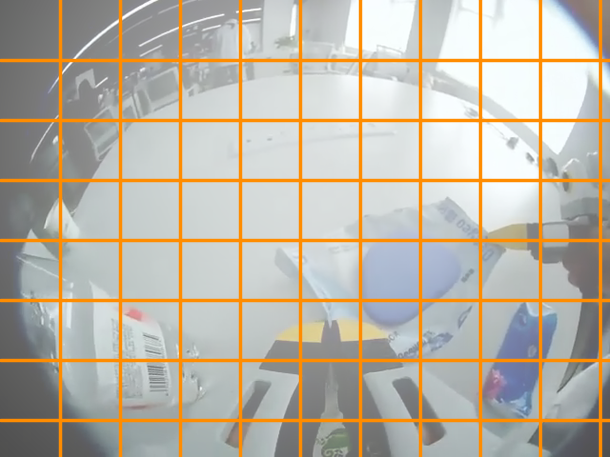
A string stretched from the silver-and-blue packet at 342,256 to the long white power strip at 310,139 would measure 22 cm.
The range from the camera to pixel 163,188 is 22 cm.
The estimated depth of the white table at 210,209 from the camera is 20 cm.
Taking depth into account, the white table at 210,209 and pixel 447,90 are 239 cm apart.
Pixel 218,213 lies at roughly 20 cm from the camera.
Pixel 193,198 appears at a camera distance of 21 cm.
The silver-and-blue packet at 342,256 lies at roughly 16 cm from the camera.
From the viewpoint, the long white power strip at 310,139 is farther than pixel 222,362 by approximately 18 cm.
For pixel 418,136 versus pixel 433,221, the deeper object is pixel 418,136.
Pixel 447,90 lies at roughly 142 cm from the camera.
